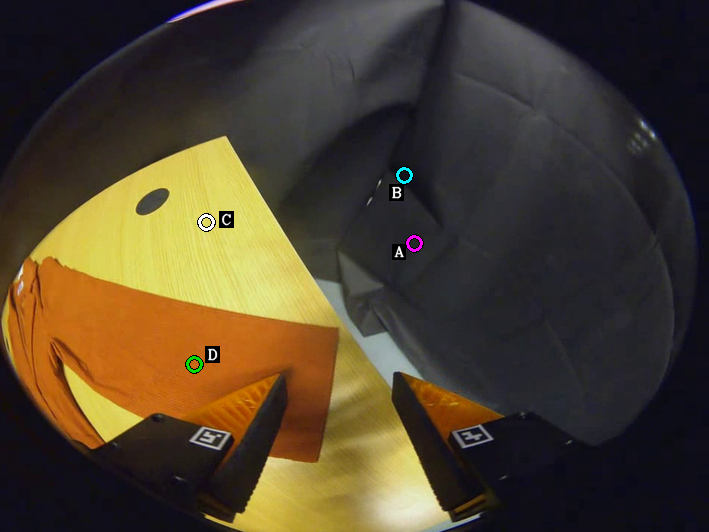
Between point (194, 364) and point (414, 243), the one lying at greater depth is point (414, 243).
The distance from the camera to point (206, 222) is 19.3 cm.
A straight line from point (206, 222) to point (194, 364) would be 14.6 cm long.
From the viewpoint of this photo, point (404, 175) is 53.7 cm away.
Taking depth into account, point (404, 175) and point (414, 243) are 20.3 cm apart.
